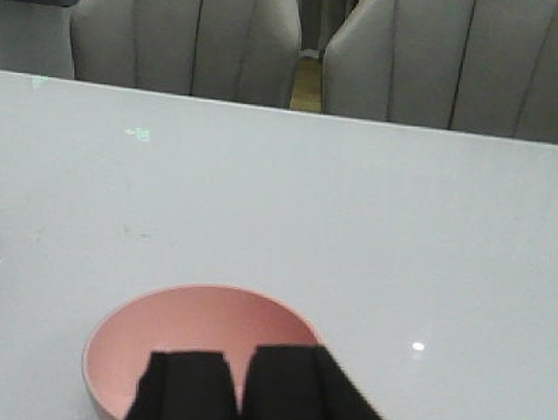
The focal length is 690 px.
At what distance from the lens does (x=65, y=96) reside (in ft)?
3.12

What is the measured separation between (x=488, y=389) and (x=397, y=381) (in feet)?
0.19

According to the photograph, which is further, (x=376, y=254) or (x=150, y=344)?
(x=376, y=254)

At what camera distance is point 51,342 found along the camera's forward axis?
0.47m

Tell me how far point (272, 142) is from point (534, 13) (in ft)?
2.12

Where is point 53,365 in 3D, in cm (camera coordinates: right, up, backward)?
(-14.9, -10.3, -44.8)

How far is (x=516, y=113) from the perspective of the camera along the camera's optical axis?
1264 millimetres

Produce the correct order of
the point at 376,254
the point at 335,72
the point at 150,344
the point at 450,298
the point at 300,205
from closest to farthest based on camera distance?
the point at 150,344 < the point at 450,298 < the point at 376,254 < the point at 300,205 < the point at 335,72

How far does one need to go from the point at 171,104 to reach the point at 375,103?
1.561 ft

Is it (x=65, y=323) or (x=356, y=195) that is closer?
(x=65, y=323)

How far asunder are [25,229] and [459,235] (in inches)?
15.71

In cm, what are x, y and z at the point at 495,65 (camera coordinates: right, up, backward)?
(38.3, 25.7, -127.1)

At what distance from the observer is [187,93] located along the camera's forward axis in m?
1.45

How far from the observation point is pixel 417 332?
0.52 meters

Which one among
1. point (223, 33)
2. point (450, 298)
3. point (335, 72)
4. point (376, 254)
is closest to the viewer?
point (450, 298)

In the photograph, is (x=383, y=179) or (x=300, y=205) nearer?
(x=300, y=205)

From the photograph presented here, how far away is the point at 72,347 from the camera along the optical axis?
467mm

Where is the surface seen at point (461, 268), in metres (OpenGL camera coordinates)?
(0.156, -0.050, -0.608)

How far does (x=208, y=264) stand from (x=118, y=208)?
0.435ft

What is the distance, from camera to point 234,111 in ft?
3.09

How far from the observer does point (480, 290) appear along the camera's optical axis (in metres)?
0.58

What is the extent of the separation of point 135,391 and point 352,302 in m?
0.21

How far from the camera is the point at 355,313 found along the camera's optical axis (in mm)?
534
